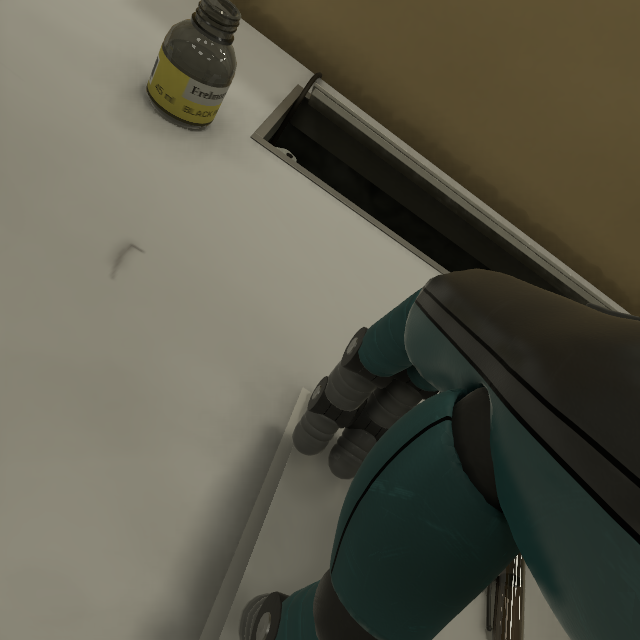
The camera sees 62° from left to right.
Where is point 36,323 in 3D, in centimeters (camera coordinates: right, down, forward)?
(-10.2, 0.1, 19.3)

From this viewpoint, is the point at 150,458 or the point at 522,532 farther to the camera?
the point at 150,458

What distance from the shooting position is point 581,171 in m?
0.50

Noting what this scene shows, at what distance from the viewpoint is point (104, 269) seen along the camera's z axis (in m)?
0.22

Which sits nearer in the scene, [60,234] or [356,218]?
[60,234]

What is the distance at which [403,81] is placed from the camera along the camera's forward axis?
1.587ft

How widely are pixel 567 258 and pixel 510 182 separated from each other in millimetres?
106

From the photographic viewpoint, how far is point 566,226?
0.53m

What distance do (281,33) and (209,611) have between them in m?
0.47

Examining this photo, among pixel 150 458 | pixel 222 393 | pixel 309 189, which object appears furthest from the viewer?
pixel 309 189

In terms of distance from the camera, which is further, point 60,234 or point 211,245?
point 211,245

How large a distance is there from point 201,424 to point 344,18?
0.40 metres

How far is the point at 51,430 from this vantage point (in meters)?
0.17

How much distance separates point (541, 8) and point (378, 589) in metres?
0.48

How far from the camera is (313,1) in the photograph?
0.46m

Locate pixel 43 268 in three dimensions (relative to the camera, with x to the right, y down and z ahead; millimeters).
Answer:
(-108, -20, 208)

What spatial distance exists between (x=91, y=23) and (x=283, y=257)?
0.19 m

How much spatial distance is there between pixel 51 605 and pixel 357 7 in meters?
0.47

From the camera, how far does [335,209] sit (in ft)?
1.16

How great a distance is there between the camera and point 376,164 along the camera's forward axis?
1.495ft

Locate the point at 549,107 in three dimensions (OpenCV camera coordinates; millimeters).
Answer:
(202, -187, 469)

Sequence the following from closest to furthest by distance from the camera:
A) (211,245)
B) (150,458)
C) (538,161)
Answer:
(150,458) < (211,245) < (538,161)

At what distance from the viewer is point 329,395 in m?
0.19
